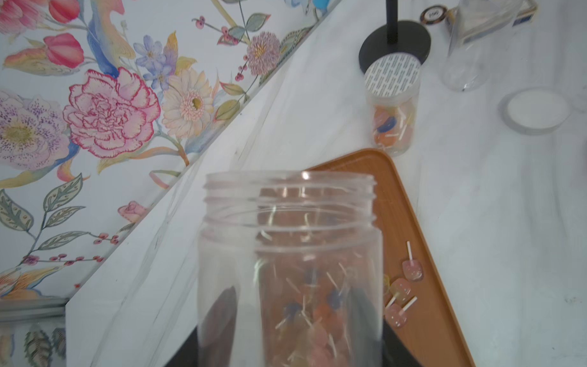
Relative to the camera, pixel (85,360) sits at a depth of 42 cm.
As the crow flies, pixel (380,165) to pixel (409,297) is 16 cm.
Between pixel (488,79) and pixel (189,172), the lens is nearest to pixel (488,79).
From the viewpoint, pixel (196,243) is farther than pixel (489,277) by approximately 17 cm.
Pixel (196,243) lies at a distance from pixel (189,172) of about 16 cm.
From where the picture was taken, pixel (380,165) is about 31 cm away.
The z-distance from the camera to pixel (409,297) is 25 cm.
